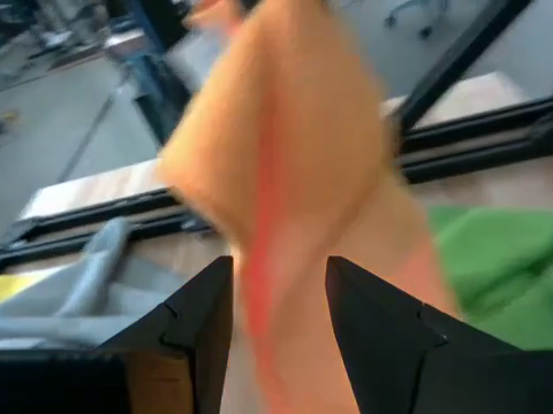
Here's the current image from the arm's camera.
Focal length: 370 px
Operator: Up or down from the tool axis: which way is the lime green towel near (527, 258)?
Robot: down
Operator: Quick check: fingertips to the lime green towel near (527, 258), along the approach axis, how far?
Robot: about 6.2 inches
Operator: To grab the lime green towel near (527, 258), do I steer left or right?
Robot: right
